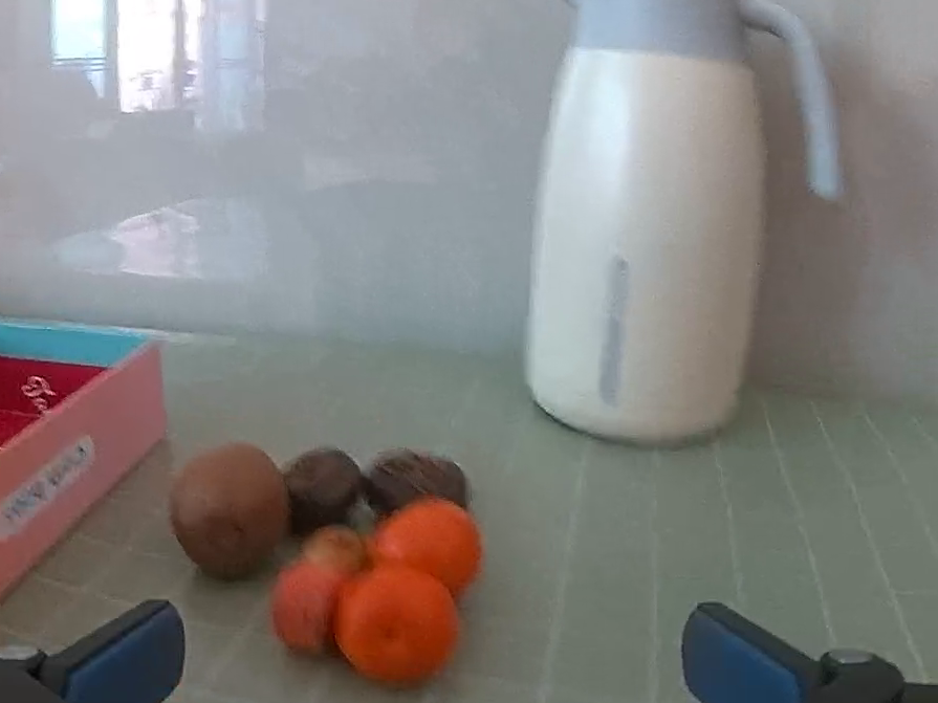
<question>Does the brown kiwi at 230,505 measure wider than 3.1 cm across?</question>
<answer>yes</answer>
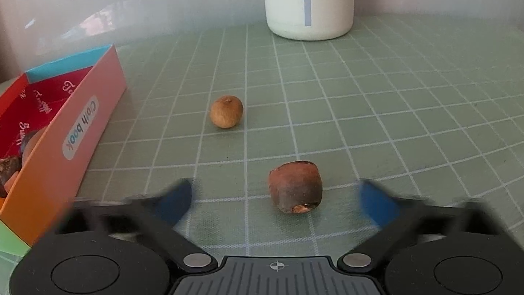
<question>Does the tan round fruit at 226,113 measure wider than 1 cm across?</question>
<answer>yes</answer>
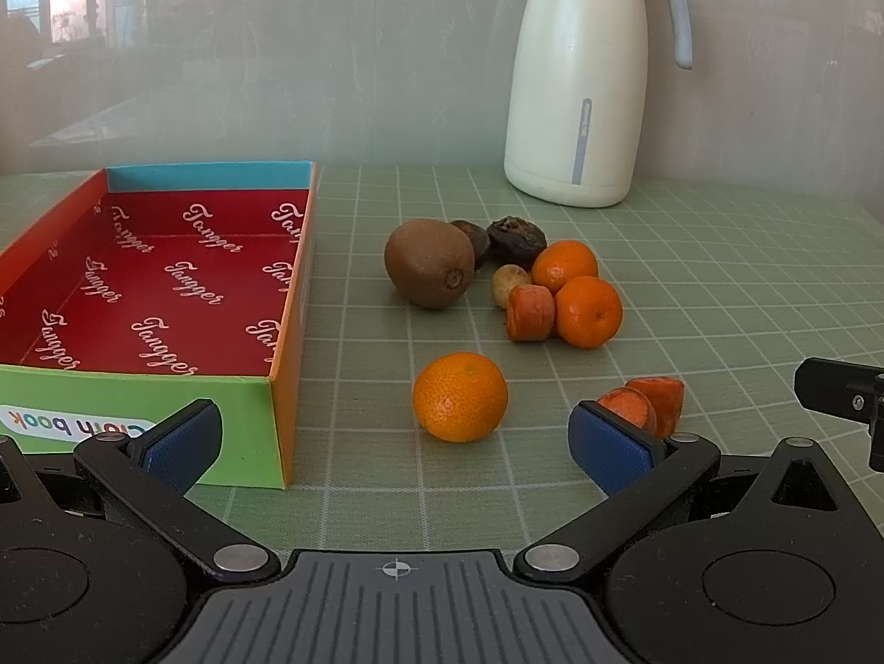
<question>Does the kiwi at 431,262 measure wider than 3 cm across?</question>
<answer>yes</answer>
